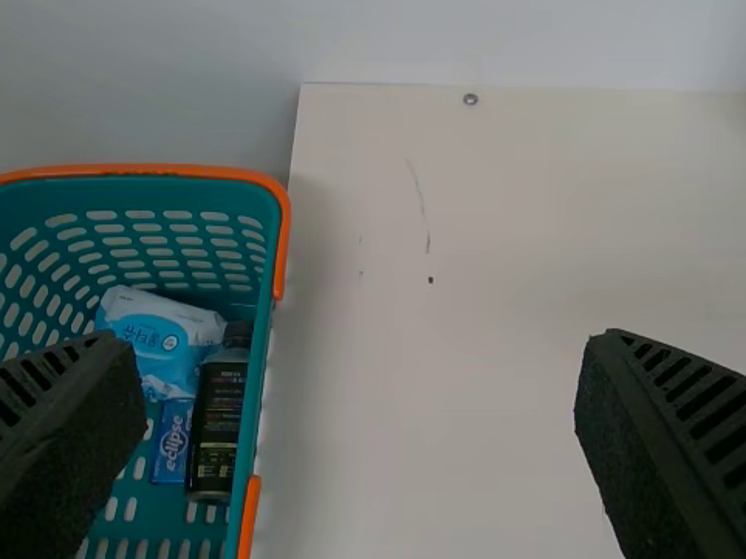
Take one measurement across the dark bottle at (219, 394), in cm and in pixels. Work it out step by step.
Real span ≈ 17.0 cm
Edge pixels: (205, 500), (229, 323)
Span in the image = √((229 - 205)² + (500 - 323)²) = 179 px
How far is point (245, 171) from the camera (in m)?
0.484
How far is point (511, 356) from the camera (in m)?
0.475
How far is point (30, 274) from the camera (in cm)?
53.2
